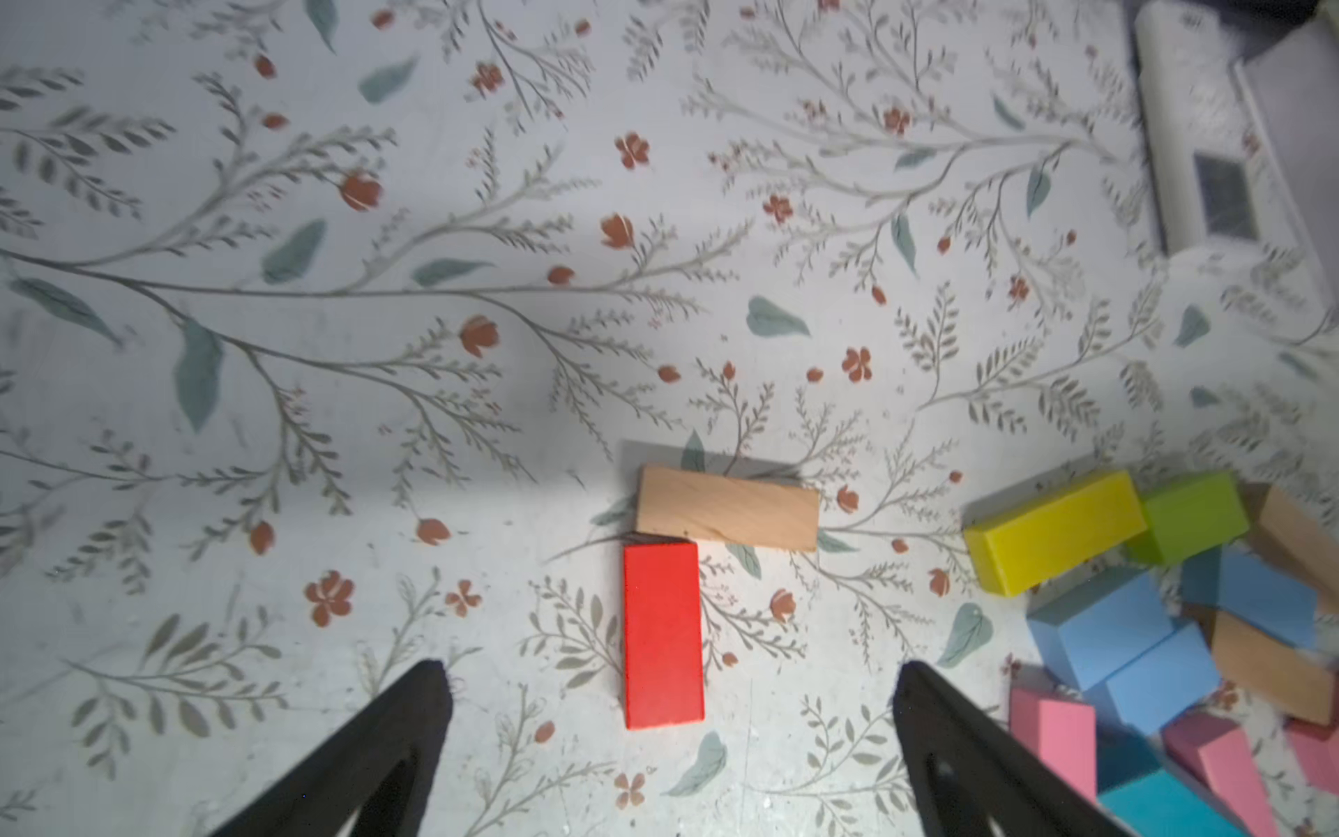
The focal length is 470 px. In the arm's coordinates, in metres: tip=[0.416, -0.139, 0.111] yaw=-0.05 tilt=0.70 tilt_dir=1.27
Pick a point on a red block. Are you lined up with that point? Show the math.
Red block: pixel (663, 633)
Going straight down, the gripper lands at: (624, 609)
Error right in the picture ≈ 0.014 m
Error up in the picture ≈ -0.009 m
Picture right, in the arm's axes = (cos(yaw), sin(yaw)) = (cos(-0.05), sin(-0.05)) = (0.999, -0.050)
Picture up, in the arm's axes = (-sin(yaw), cos(yaw)) = (0.050, 0.999)
Move = error right × picture right + error up × picture up = 0.014 × (0.999, -0.050) + (-0.009) × (0.050, 0.999) = (0.014, -0.010) m
Target = tip + move = (0.416, -0.139) + (0.014, -0.010) = (0.430, -0.149) m
Distance to move = √(0.014² + (-0.010)²) = 0.017 m
Lined up (within 0.02 m)? 0.017 < 0.02, so yes
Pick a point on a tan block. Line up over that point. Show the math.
Tan block: pixel (727, 517)
Going straight down, the gripper lands at: (624, 609)
Error right in the picture ≈ 0.041 m
Error up in the picture ≈ 0.030 m
Picture right, in the arm's axes = (cos(yaw), sin(yaw)) = (cos(-0.05), sin(-0.05)) = (0.999, -0.050)
Picture up, in the arm's axes = (-sin(yaw), cos(yaw)) = (0.050, 0.999)
Move = error right × picture right + error up × picture up = 0.041 × (0.999, -0.050) + 0.030 × (0.050, 0.999) = (0.042, 0.028) m
Target = tip + move = (0.416, -0.139) + (0.042, 0.028) = (0.458, -0.111) m
Distance to move = √(0.042² + 0.028²) = 0.050 m
Lined up already (within 0.02 m)? 0.050 ≥ 0.02, so no
